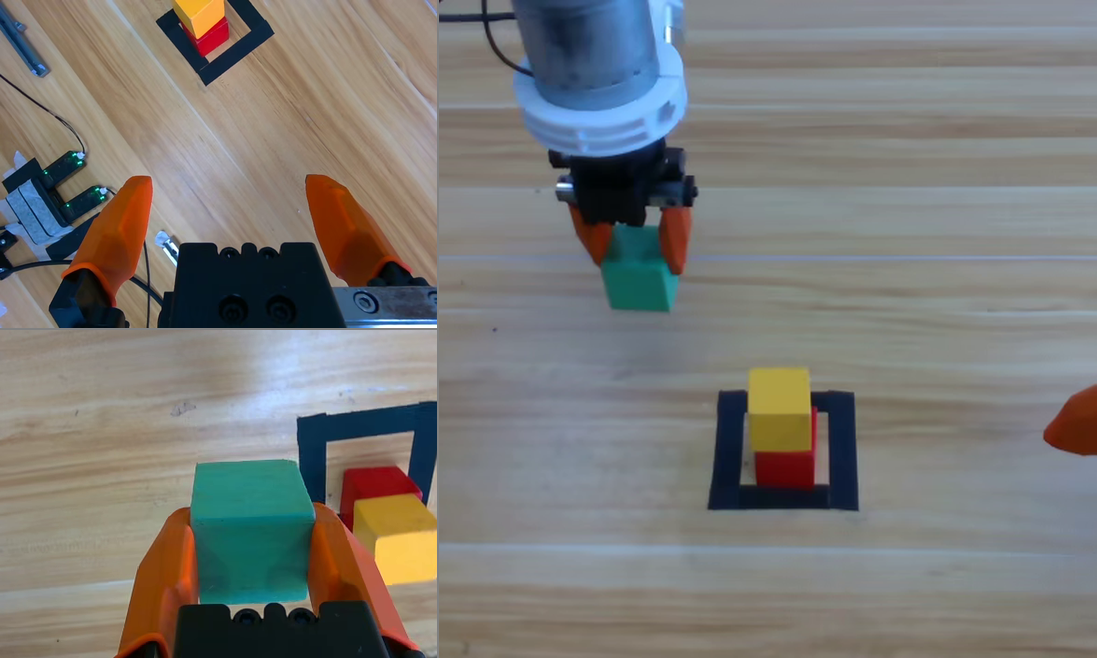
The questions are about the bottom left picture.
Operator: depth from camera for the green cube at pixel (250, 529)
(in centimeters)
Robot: 12.1
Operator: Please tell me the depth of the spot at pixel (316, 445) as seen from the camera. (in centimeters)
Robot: 26.2
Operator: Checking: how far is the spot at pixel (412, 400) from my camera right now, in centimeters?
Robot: 24.5
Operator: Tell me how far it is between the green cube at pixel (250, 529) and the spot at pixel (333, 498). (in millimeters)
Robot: 180
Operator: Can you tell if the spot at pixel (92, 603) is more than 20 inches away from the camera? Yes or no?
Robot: no
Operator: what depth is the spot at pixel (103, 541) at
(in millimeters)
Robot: 304
